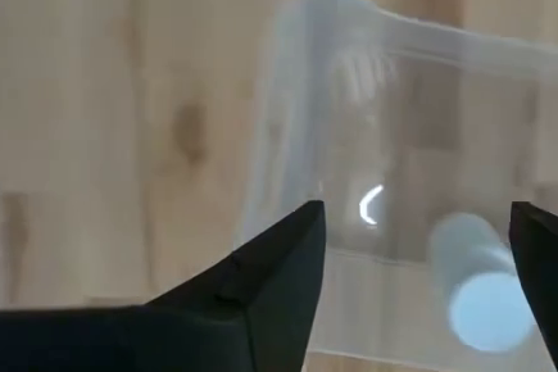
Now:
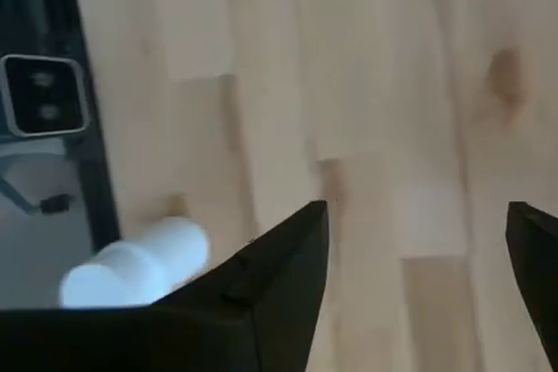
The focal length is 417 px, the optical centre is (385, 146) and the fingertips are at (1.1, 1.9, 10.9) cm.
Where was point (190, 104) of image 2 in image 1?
out of view
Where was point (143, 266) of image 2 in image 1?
out of view
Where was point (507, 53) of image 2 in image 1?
[192, 109]
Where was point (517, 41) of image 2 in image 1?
[202, 101]
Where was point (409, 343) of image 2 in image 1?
out of view
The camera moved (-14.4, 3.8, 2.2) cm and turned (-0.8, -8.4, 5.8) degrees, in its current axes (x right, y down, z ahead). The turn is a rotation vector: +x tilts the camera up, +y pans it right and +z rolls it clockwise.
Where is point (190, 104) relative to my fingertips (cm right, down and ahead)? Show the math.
In image 1: out of view, so can't triangulate
Estimated depth: about 25.7 cm
Right of the camera = (x - centre x) * depth / focal length = (190 - 385) * 25.7 / 417 = -12.0 cm
Down from the camera = (y - centre y) * depth / focal length = (104 - 146) * 25.7 / 417 = -2.6 cm
From the fingertips = (right, down, depth) - fingertips = (-12.0, -2.6, 25.7) - (1.1, 1.9, 10.9) = (-13.1, -4.5, 14.8) cm
Between the fingers? no
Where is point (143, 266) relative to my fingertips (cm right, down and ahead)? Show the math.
In image 1: out of view, so can't triangulate
Estimated depth: about 21.4 cm
Right of the camera: about -12.6 cm
Down from the camera: about 6.2 cm
From the fingertips = (right, down, depth) - fingertips = (-12.6, 6.2, 21.4) - (1.1, 1.9, 10.9) = (-13.7, 4.3, 10.5) cm
Between the fingers? no
